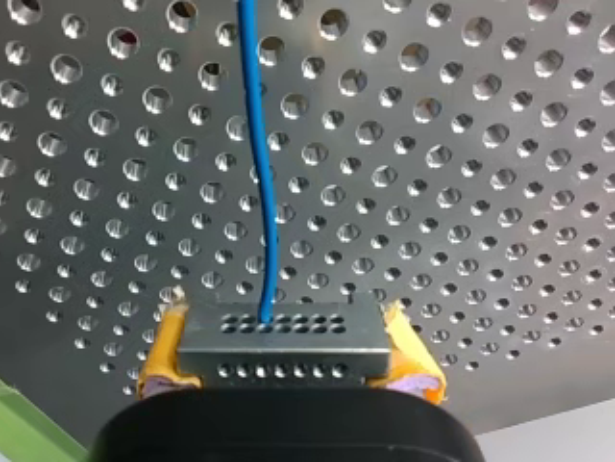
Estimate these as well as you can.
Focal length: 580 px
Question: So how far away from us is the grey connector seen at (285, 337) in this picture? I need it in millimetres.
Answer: 113mm.

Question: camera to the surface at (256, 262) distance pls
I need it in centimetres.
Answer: 23.8cm.

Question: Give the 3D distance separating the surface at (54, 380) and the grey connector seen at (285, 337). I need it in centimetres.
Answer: 20.2cm.

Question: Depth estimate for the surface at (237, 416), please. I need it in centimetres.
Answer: 7.8cm.

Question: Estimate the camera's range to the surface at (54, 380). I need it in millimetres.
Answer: 270mm.

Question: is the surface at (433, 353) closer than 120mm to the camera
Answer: No.

